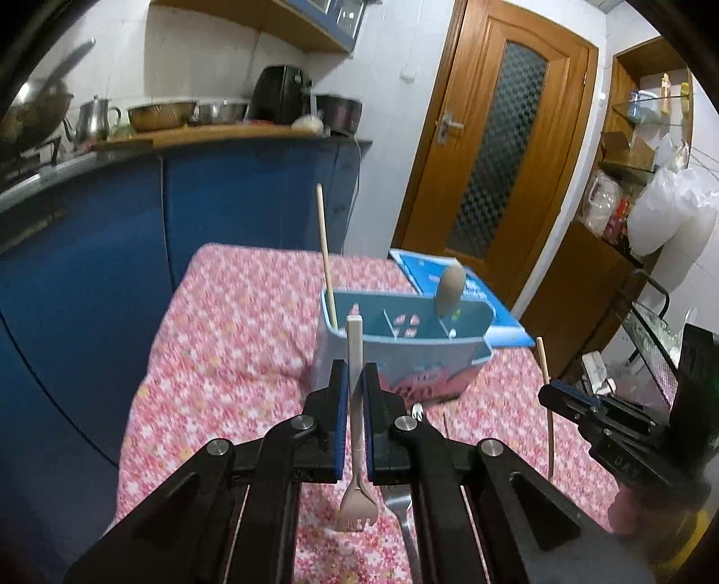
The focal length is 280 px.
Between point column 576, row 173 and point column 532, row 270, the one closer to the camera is point column 576, row 173.
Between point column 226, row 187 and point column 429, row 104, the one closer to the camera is point column 226, row 187.
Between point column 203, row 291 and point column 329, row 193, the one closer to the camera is point column 203, row 291.
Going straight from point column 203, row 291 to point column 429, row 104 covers 1.450 m.
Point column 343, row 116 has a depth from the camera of 1.143 m.
